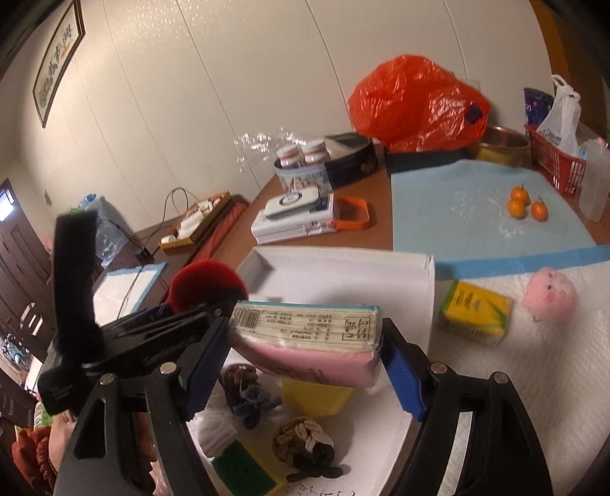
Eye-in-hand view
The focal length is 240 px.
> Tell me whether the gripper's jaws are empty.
No, they aren't.
> Measure how far pixel (229, 427) and the yellow sponge at pixel (317, 396) are from each other. Roughly is fine. Don't use digits.
eight centimetres
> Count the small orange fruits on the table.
Three
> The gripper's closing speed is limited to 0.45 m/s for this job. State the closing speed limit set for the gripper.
The gripper's closing speed limit is 0.45 m/s.
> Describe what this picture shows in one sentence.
A black gripper holds a pink and white packet above a white box of small items on a cluttered table.
